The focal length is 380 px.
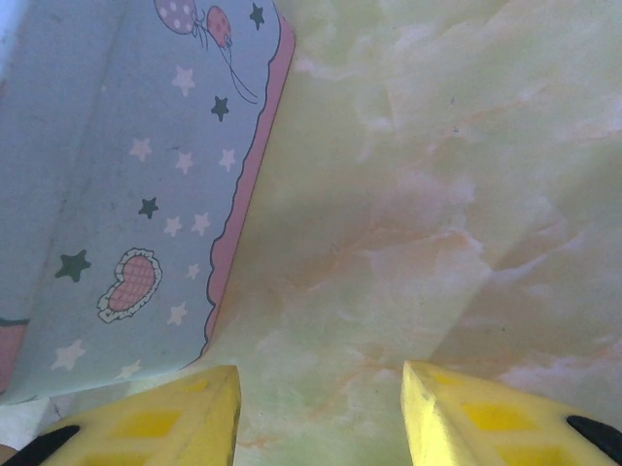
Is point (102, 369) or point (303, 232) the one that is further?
point (303, 232)

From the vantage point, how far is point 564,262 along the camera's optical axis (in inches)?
3.43

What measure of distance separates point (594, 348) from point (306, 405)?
7.2 cm

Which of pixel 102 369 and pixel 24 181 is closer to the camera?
pixel 24 181

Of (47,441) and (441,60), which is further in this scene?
(441,60)

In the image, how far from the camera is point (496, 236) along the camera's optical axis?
0.308ft

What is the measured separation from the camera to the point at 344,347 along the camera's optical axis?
104 mm

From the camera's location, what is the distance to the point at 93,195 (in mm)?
76

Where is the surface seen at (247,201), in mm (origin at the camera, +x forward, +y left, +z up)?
(123, 22, 10)

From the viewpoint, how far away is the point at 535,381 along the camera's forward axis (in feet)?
0.280

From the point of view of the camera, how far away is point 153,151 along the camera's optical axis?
0.283 feet

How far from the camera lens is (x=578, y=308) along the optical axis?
8.5 centimetres

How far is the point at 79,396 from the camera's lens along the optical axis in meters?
0.141

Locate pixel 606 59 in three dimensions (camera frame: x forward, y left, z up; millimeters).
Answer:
(91, -71, 42)

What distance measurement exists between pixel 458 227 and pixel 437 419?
1.92 inches

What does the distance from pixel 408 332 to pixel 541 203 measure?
0.046 meters

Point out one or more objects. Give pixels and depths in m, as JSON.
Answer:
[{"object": "tin", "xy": [126, 175], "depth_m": 0.081}]

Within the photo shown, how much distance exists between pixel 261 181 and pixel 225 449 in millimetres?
77
